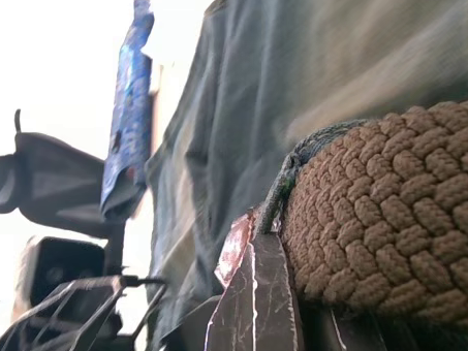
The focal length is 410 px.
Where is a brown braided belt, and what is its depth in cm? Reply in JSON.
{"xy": [443, 214], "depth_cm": 5.8}
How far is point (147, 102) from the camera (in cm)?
64.6
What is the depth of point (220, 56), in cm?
30.7
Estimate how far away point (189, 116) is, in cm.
37.2
